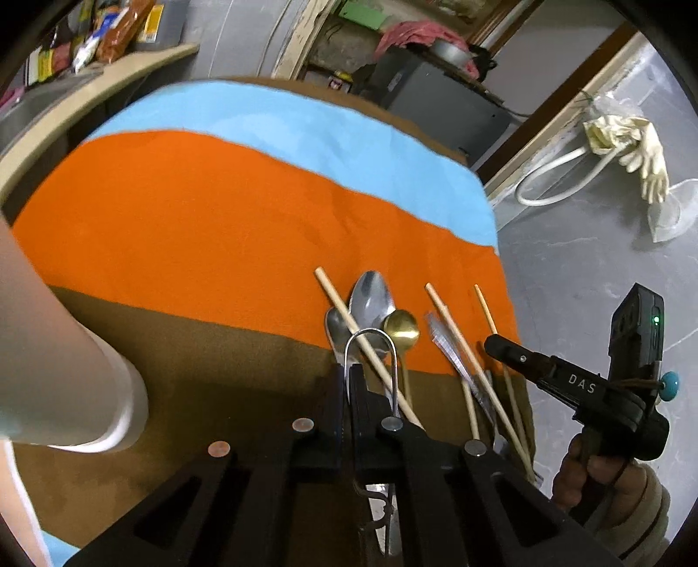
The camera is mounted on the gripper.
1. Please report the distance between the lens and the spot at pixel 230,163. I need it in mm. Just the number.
173
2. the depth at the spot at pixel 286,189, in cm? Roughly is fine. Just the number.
19
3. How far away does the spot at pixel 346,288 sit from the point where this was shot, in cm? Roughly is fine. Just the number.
18
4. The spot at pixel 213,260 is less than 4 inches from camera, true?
no
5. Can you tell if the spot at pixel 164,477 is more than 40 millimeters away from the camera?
yes
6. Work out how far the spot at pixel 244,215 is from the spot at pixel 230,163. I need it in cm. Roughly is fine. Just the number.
5
